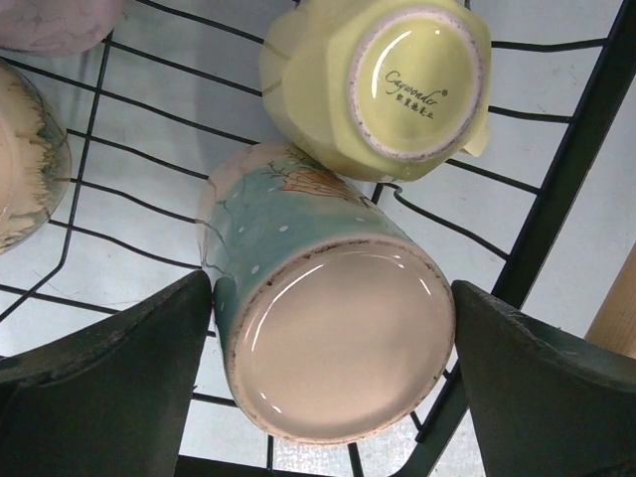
**Answer right or left: which side of the dish rack near (x=146, y=148) is the gripper on in the image?**
right

**The dish rack near (x=146, y=148) is where the painted mug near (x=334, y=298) has to end up. Which way does it move, left or right?**
left

**in the photo, does the painted mug have to go down or up to get to the dish rack near (x=146, y=148)?**
up

**With a forward move of 30 centimeters, do the fingertips end up beyond where they'd be level with the dish rack near (x=146, y=148)?**
yes

